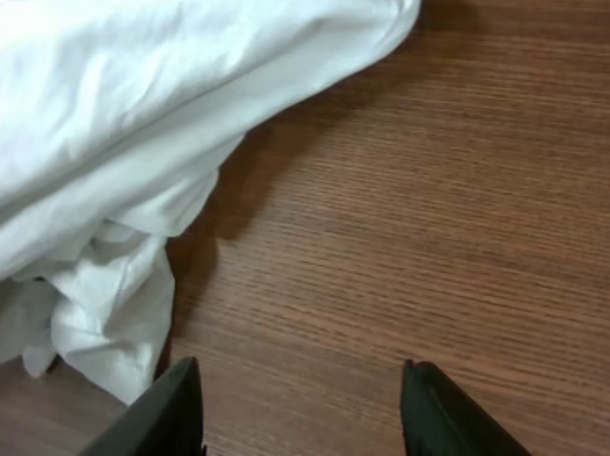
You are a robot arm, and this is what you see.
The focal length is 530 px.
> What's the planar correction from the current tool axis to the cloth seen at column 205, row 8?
Left by 0.043 meters; up by 0.050 meters
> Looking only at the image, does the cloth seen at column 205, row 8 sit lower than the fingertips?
No
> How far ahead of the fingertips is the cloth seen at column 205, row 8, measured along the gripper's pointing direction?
Roughly 0.143 meters
